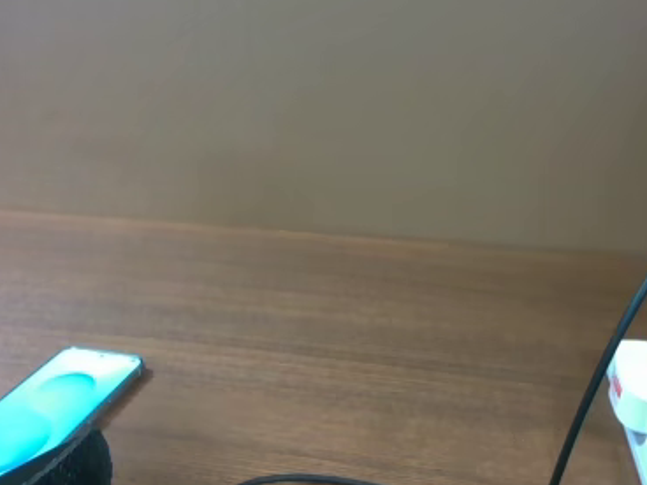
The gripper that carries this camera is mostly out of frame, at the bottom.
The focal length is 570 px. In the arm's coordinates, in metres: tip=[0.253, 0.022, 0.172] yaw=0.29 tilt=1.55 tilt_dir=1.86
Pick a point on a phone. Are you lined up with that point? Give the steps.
Phone: pixel (65, 392)
Spot straight below the gripper: below the image
Offset right in the image ≈ -0.210 m
Offset up in the image ≈ 0.227 m
Image right, in the arm's axes = (cos(yaw), sin(yaw)) = (cos(0.29), sin(0.29)) = (0.958, 0.286)
Image up, in the arm's axes = (-sin(yaw), cos(yaw)) = (-0.286, 0.958)
Move = offset right × image right + offset up × image up = -0.210 × (0.958, 0.286) + 0.227 × (-0.286, 0.958) = (-0.266, 0.157) m
New position = tip + move = (0.253, 0.022) + (-0.266, 0.157) = (-0.013, 0.179) m
Distance to move = √((-0.266)² + 0.157²) = 0.309 m
Lined up (within 0.02 m)? 0.309 ≥ 0.02, so no
